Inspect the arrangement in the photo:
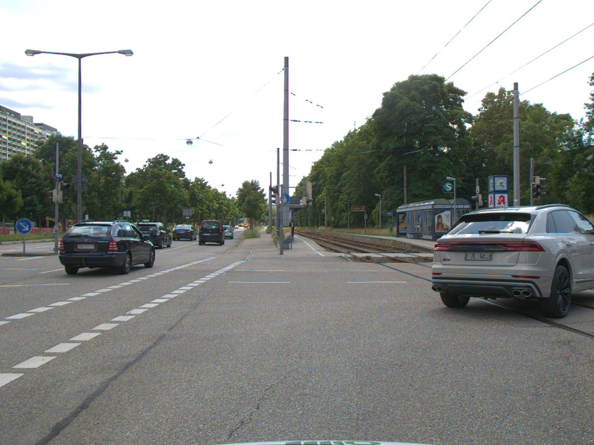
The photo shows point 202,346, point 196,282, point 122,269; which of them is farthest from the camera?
point 122,269

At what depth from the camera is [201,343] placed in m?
7.33

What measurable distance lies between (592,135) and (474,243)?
71400 mm

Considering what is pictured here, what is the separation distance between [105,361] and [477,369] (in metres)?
3.85

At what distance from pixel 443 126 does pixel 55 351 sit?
7286 centimetres

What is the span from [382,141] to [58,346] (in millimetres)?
70183

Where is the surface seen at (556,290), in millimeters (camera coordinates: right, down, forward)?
(3793, 943, 8731)

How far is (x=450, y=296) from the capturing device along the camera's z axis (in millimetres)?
9858

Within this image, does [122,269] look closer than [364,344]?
No

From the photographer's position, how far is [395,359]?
649cm

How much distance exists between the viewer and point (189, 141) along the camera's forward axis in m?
47.4

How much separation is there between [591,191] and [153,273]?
70728mm

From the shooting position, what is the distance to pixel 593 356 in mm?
6402

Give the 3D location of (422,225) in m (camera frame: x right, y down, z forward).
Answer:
(9.81, 0.21, 46.84)

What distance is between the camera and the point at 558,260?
9014 mm

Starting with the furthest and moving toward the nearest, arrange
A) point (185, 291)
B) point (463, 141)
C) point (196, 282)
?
1. point (463, 141)
2. point (196, 282)
3. point (185, 291)

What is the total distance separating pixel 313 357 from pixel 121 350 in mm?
2224

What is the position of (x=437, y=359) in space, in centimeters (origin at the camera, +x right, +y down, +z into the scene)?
(148, 138, 634)

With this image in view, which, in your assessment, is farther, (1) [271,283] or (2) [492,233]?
(1) [271,283]

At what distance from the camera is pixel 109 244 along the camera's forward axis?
15461 millimetres

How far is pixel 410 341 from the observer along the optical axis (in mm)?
7327

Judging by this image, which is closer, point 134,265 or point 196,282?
point 196,282

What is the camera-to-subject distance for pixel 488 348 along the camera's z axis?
22.6 ft
